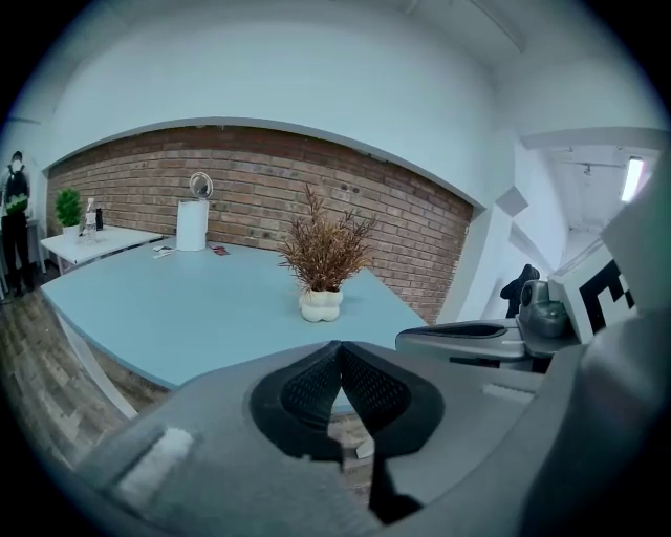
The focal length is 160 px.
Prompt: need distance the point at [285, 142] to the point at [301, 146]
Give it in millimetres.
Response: 89 millimetres.

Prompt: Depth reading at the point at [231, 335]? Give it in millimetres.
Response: 243 millimetres.

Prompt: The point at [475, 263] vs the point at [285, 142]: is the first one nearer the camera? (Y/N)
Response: N.

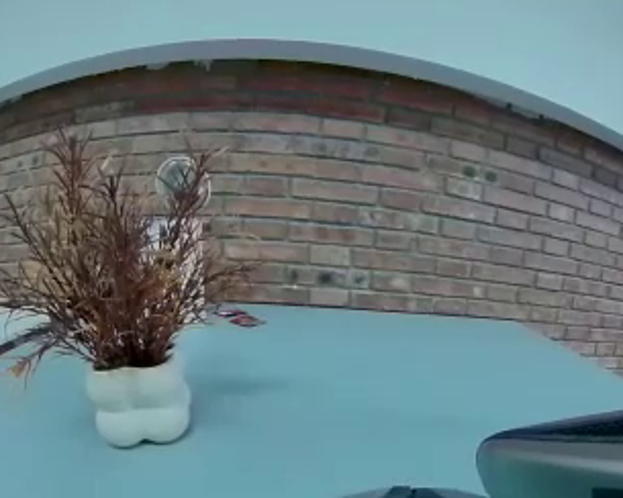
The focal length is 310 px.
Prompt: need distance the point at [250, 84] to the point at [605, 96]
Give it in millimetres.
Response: 1017 millimetres.

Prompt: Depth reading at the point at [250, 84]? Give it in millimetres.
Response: 876 millimetres.

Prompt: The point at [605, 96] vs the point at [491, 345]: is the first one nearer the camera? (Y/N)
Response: N.

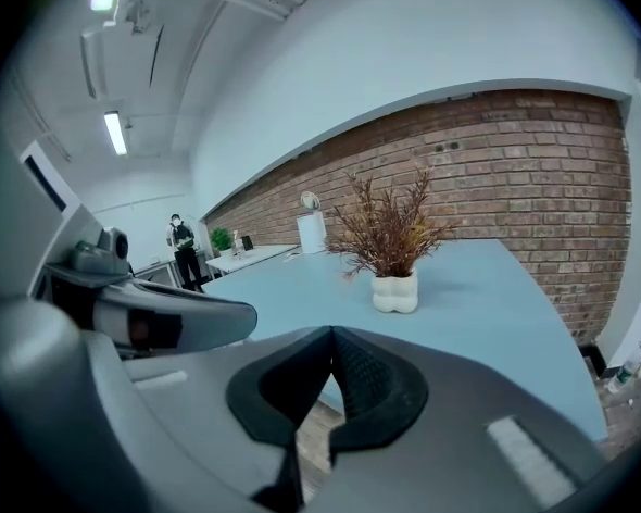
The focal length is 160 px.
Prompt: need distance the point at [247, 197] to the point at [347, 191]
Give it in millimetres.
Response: 1303 millimetres.

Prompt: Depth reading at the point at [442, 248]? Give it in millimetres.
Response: 559 millimetres.

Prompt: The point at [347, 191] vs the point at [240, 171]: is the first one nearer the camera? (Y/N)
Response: Y.

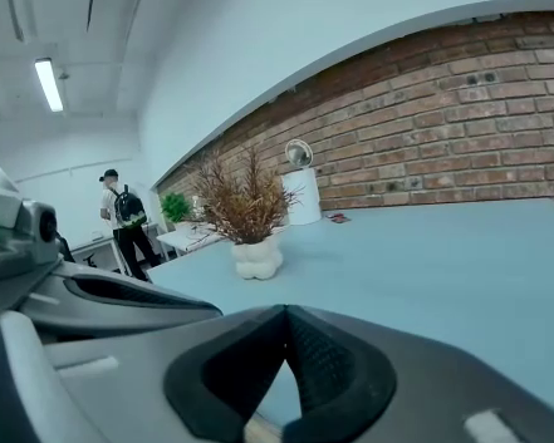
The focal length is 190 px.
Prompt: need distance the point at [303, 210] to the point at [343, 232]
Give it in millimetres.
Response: 238 millimetres.

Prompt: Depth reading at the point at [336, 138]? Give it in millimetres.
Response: 799 millimetres.

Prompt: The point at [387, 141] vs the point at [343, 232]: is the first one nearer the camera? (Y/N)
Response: N.

